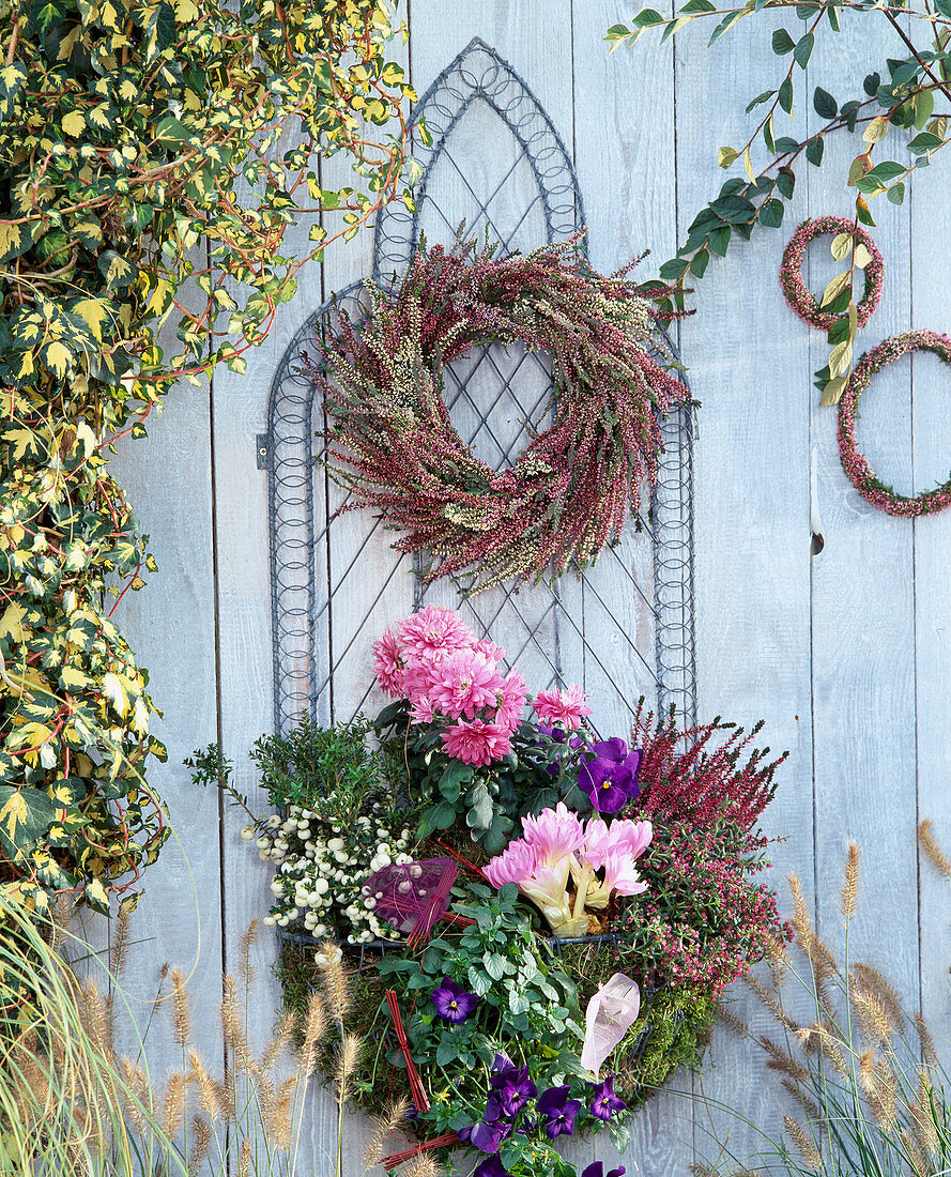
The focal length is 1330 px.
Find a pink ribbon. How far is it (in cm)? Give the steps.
Position in the image: (609, 1020)
Edges: (587, 1069), (627, 977)
Size in the image = sqrt((627 - 587)**2 + (1069 - 977)**2) = 100 px
True size ~ 8.1 cm
Depth = focal length * true size / size in the image = 1330 * 8.1 / 100 = 107.7 cm
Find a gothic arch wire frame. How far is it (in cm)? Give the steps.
Position in the image: (301, 411)
Edges: (362, 703), (484, 44)
Size in the image = sqrt((484 - 362)**2 + (703 - 44)**2) = 670 px
True size ~ 62.1 cm
Depth = focal length * true size / size in the image = 1330 * 62.1 / 670 = 123.3 cm
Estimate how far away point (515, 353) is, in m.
1.246
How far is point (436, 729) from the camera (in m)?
1.124
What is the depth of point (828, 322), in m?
1.272
